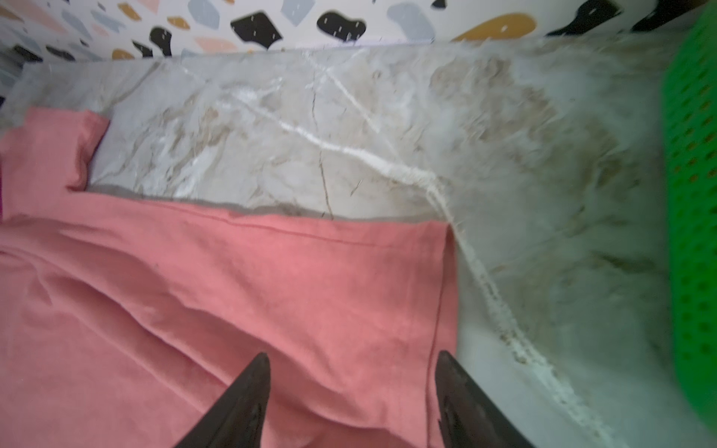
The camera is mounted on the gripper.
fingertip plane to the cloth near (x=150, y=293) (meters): 0.101
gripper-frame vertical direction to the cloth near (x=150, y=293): down
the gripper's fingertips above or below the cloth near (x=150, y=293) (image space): below
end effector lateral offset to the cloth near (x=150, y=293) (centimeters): left by 16.6
